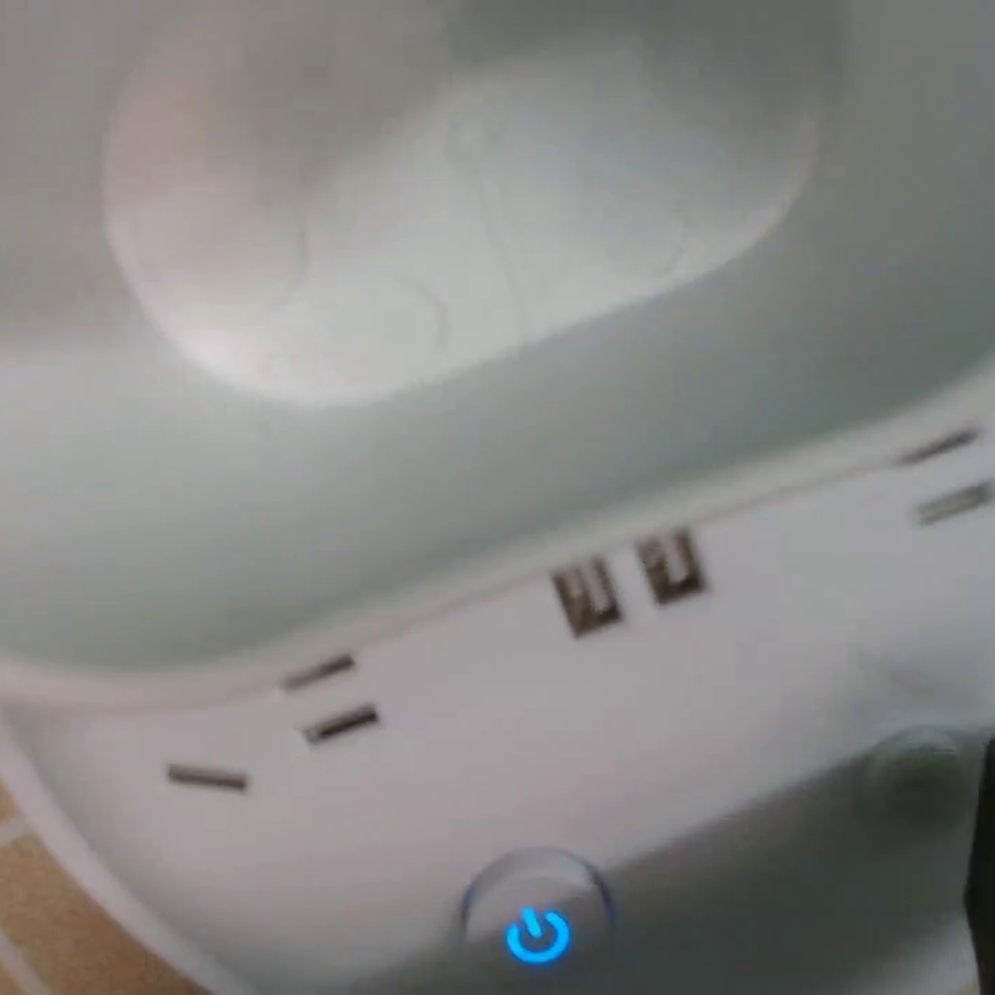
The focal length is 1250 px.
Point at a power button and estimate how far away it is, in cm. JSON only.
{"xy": [538, 914], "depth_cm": 13.3}
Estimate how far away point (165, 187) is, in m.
0.112
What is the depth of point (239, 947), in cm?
13.4
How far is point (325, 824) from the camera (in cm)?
13.0
